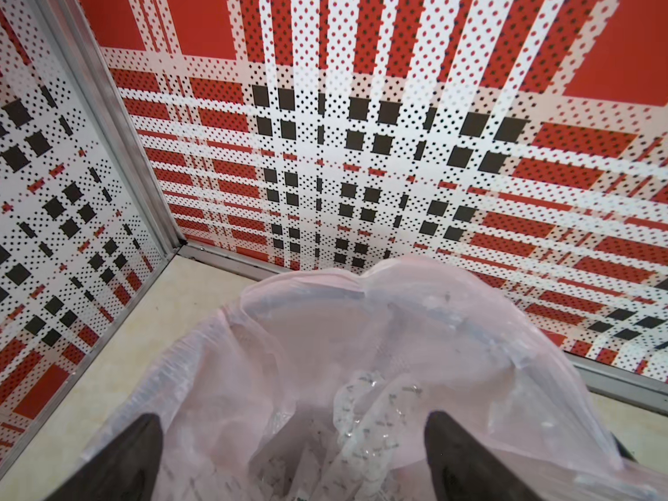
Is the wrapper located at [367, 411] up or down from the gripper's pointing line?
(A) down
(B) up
(A) down

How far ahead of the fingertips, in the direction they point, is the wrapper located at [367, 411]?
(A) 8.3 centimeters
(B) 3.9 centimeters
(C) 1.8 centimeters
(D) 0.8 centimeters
(A) 8.3 centimeters

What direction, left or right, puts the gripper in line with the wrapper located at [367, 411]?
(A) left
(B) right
(B) right

